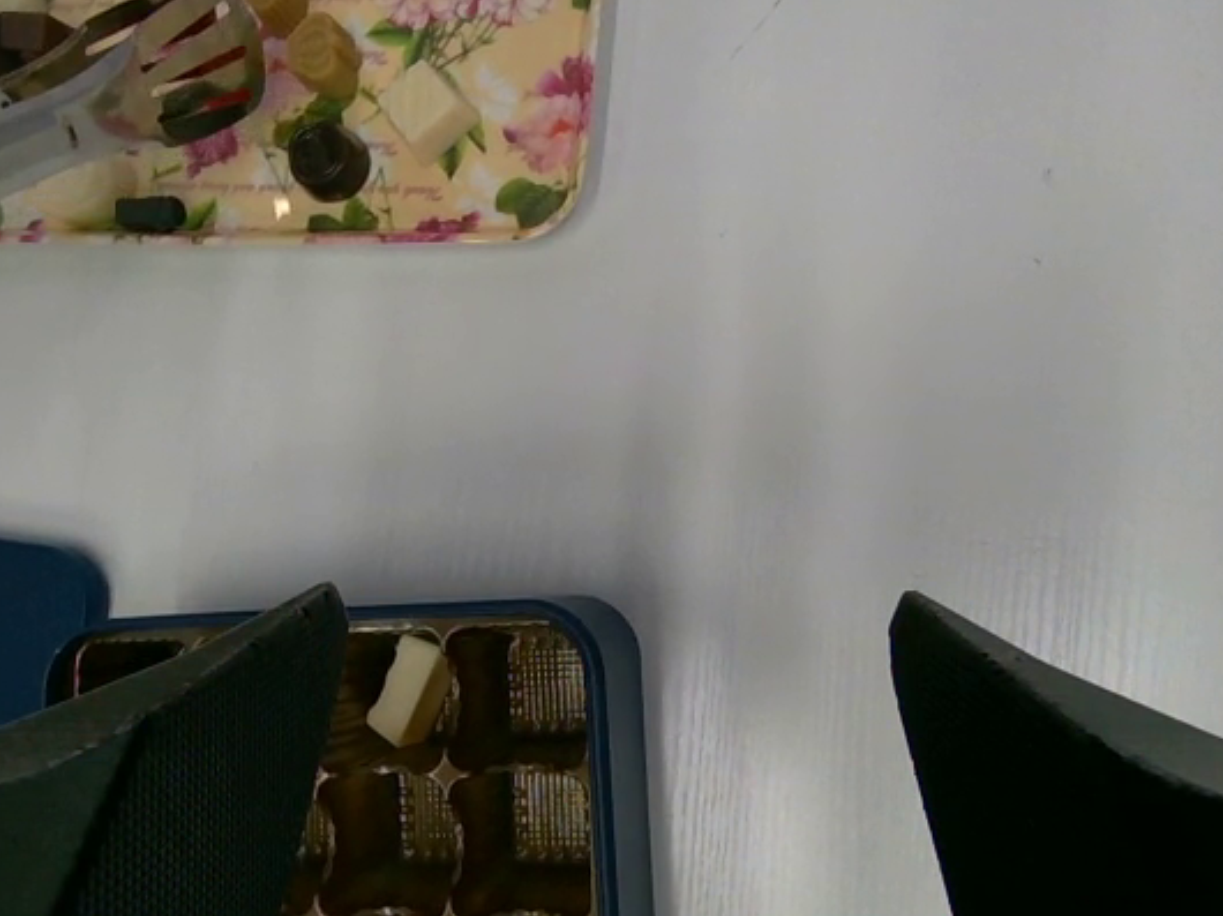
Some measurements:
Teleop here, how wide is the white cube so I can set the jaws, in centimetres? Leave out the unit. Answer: 2.8
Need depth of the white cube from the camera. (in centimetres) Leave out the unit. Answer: 31.5
